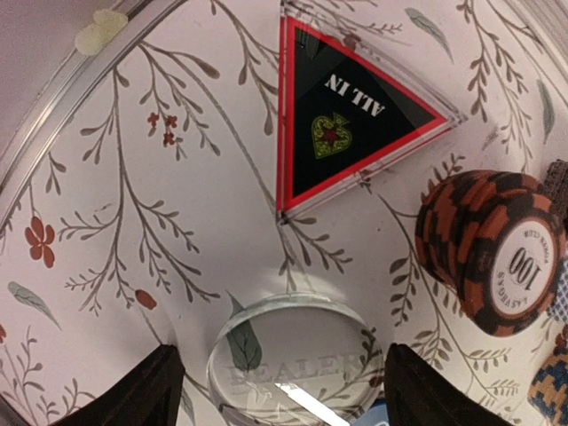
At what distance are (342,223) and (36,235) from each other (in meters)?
0.111

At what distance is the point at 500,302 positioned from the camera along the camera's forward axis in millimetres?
61

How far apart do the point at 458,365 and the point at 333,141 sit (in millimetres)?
104

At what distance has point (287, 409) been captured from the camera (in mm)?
99

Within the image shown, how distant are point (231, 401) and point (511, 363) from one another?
0.423ft

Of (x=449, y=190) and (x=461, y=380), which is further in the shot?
(x=461, y=380)

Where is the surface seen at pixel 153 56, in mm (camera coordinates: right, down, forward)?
(-41, -49, 84)

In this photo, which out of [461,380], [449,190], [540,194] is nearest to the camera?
[540,194]

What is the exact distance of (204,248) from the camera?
9.1cm

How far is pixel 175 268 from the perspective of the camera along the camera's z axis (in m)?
0.091

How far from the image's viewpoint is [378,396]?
9.9 centimetres

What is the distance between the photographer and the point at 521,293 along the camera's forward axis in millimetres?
61

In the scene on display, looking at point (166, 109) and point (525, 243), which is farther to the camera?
point (166, 109)

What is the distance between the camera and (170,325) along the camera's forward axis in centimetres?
9.4

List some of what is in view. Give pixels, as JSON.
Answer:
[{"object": "clear dealer button", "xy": [293, 351]}]

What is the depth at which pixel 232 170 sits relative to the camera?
0.291 feet

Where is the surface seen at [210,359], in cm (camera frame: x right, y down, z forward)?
(-2.5, 5.3, 9.5)

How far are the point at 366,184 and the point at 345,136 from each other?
0.054 feet
